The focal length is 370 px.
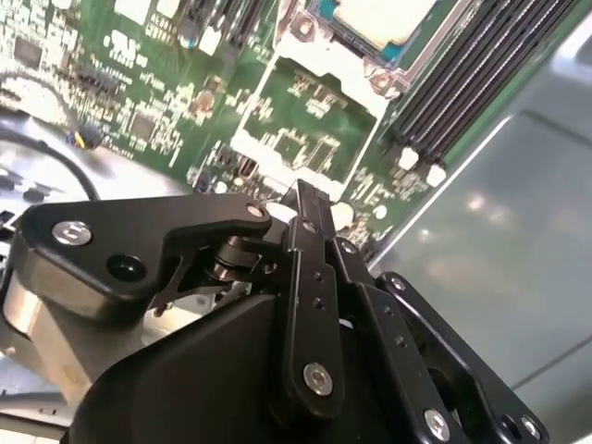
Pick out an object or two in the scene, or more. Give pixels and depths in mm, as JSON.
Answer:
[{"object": "cpu", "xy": [378, 17], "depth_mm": 165}]

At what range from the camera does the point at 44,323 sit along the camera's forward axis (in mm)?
62

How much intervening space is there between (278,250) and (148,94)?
0.403ft

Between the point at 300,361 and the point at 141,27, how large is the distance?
17.2 cm

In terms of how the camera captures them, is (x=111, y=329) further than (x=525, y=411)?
No

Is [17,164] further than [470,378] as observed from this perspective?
Yes

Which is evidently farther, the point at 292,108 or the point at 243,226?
the point at 292,108

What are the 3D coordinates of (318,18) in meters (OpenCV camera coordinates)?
(0.011, -0.094, 0.167)

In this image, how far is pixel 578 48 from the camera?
176 millimetres

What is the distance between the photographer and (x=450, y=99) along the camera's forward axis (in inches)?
7.56

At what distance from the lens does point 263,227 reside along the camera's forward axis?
4.42 inches

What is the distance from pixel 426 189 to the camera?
0.22m

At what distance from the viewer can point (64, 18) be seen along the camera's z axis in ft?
0.55

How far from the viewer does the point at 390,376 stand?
0.07 metres

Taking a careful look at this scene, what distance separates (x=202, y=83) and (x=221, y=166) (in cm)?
4.6

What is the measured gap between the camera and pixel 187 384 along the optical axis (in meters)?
0.06

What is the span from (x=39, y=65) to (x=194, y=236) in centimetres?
15.4

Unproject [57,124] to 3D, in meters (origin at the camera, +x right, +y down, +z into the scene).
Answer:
(-0.126, -0.052, 0.193)
